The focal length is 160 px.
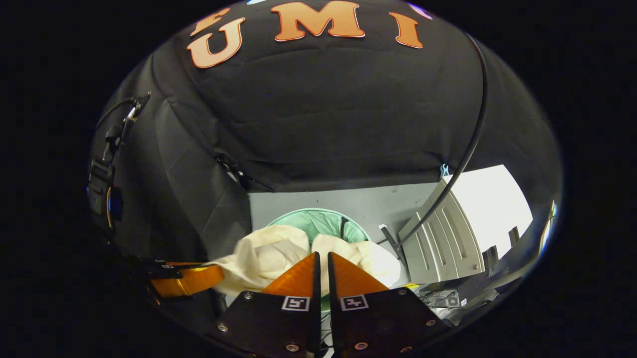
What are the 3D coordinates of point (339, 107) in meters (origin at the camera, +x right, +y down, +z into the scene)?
(0.078, -0.363, 0.597)

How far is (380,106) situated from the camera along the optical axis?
592mm

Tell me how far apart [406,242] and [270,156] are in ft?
2.710

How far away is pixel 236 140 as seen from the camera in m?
0.700

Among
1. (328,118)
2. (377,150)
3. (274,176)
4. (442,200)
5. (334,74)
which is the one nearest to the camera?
(442,200)

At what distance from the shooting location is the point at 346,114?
62.4cm

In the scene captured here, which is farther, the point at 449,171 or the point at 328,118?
the point at 449,171

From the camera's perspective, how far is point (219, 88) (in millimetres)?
465

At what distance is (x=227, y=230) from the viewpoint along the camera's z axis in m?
0.769

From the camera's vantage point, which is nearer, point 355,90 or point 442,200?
point 442,200

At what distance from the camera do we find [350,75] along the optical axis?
1.600 feet

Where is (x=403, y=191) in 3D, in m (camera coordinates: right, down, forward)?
(0.533, 0.059, 0.926)

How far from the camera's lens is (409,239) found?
58.6 cm

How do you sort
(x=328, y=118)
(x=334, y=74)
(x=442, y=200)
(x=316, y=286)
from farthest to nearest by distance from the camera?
(x=328, y=118) → (x=334, y=74) → (x=442, y=200) → (x=316, y=286)

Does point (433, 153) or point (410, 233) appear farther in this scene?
point (433, 153)

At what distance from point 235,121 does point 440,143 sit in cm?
114.9

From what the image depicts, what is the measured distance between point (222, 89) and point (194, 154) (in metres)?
0.387

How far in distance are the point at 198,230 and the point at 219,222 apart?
15.3 centimetres

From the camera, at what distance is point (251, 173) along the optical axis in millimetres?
866

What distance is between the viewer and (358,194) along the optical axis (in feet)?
3.111

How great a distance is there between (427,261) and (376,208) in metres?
0.482

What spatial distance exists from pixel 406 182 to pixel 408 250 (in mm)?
533

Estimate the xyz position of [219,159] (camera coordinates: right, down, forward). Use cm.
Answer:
(-55.0, -14.6, 72.8)
